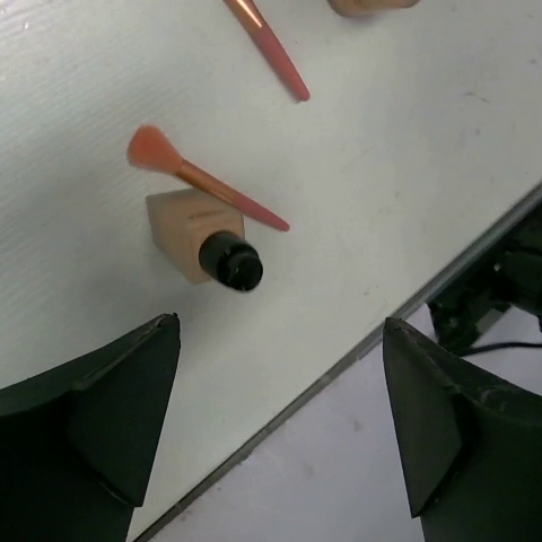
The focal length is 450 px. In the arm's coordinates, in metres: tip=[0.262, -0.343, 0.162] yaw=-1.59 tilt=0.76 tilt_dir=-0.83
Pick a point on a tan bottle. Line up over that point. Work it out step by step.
Tan bottle: at (193, 226)
Where the gripper would land: (193, 259)
Error right in the image ≈ 0.004 m
Error up in the image ≈ 0.014 m
Image right, in the arm's axes = (cos(yaw), sin(yaw)) = (cos(-1.59), sin(-1.59)) = (-0.019, -1.000)
Image up, in the arm's axes = (-sin(yaw), cos(yaw)) = (1.000, -0.019)
Move = error right × image right + error up × image up = 0.004 × (-0.019, -1.000) + 0.014 × (1.000, -0.019) = (0.014, -0.004) m
New position = tip + move = (0.262, -0.343) + (0.014, -0.004) = (0.276, -0.347) m
Distance to move = √(0.014² + (-0.004)²) = 0.015 m
Lined up before moving (within 0.02 m)? 0.015 < 0.02, so yes
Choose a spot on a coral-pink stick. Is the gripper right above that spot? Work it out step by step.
Coral-pink stick: at (204, 181)
Where the gripper would land: (193, 259)
Error right in the image ≈ 0.034 m
Error up in the image ≈ 0.024 m
Image right, in the arm's axes = (cos(yaw), sin(yaw)) = (cos(-1.59), sin(-1.59)) = (-0.019, -1.000)
Image up, in the arm's axes = (-sin(yaw), cos(yaw)) = (1.000, -0.019)
Move = error right × image right + error up × image up = 0.034 × (-0.019, -1.000) + 0.024 × (1.000, -0.019) = (0.023, -0.034) m
New position = tip + move = (0.262, -0.343) + (0.023, -0.034) = (0.285, -0.377) m
Distance to move = √(0.023² + (-0.034)²) = 0.041 m
Lined up (within 0.02 m)? 0.041 ≥ 0.02, so no
